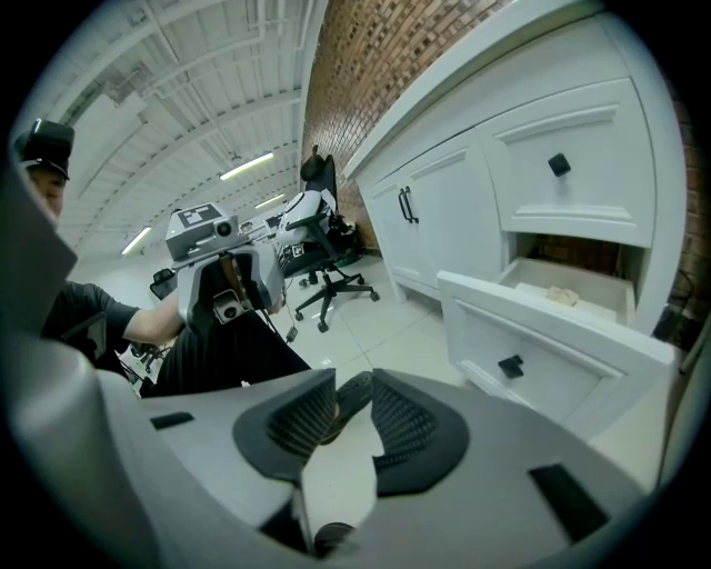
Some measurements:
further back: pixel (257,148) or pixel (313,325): pixel (257,148)
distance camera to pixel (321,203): 98.4 centimeters
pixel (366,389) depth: 50.7 centimeters
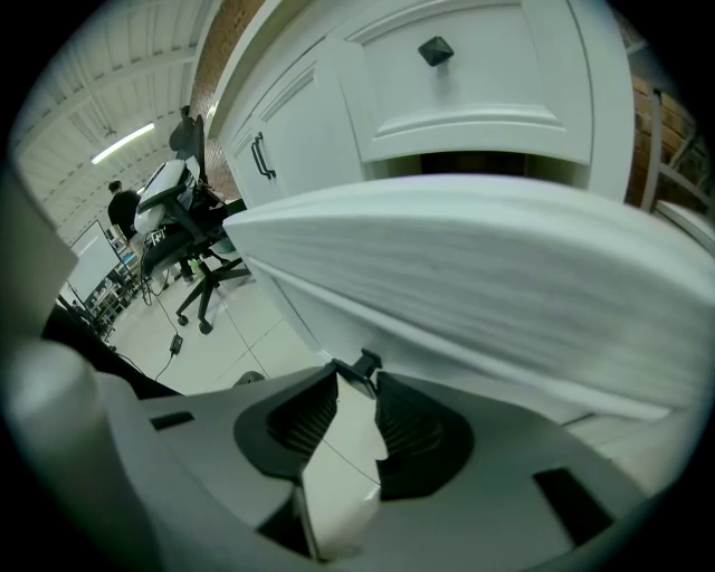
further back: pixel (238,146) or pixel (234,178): pixel (234,178)
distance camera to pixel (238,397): 5.2 centimeters
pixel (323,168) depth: 27.4 centimeters
